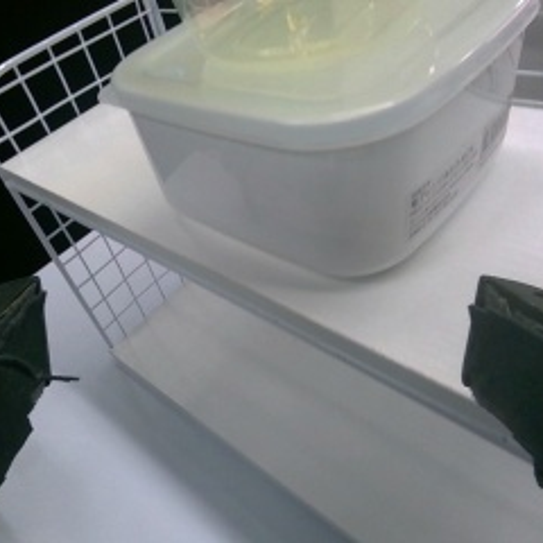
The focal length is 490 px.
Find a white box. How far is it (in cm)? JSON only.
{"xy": [335, 148], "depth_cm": 12.3}
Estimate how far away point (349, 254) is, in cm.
15.2
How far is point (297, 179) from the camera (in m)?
0.14
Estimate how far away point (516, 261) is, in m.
0.15
